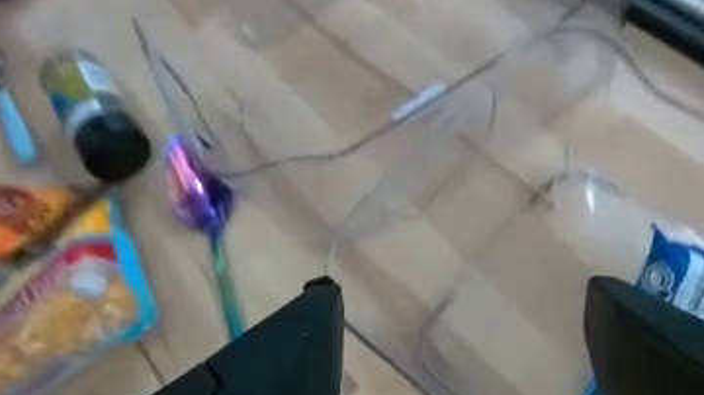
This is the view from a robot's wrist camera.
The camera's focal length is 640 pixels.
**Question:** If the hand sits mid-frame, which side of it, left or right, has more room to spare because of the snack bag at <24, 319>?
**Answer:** right

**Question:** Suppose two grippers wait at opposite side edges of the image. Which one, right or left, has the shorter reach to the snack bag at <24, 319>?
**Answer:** left

